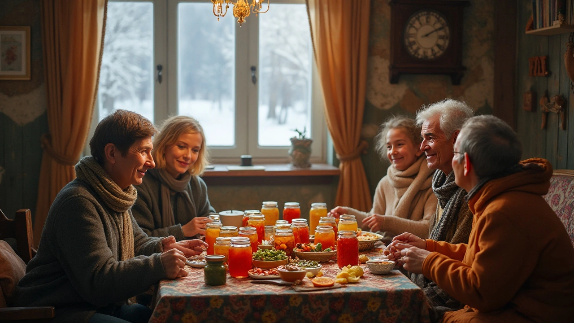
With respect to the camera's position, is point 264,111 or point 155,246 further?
point 264,111

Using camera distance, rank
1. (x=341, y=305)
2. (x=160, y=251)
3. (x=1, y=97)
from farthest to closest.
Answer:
(x=1, y=97), (x=160, y=251), (x=341, y=305)

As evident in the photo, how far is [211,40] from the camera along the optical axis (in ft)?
13.3

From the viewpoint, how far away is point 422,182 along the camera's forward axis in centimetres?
281

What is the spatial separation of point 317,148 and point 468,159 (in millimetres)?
2558

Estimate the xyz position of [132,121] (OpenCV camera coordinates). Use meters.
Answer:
(-0.61, -0.16, 2.02)

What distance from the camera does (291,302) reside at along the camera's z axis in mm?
1659

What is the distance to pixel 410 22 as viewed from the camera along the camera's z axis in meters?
3.90

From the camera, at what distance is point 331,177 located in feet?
13.3

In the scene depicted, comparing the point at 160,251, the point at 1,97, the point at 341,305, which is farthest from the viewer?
the point at 1,97

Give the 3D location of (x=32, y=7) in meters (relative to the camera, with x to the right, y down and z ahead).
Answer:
(-1.82, -1.10, 3.70)

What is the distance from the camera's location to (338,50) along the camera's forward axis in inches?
152

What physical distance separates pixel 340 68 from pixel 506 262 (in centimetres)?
252

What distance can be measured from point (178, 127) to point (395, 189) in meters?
1.28

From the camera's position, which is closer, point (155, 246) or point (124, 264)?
point (124, 264)

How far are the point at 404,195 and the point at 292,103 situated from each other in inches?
63.6

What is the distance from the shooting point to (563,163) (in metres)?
3.26

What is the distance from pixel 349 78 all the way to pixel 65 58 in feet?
6.75

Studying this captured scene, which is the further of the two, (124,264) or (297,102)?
(297,102)

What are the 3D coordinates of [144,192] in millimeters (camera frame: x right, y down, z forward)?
(-755, 162, 2730)

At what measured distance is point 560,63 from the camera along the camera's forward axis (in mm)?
3270

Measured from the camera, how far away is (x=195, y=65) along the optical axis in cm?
408

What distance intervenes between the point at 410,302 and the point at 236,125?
2.66 m
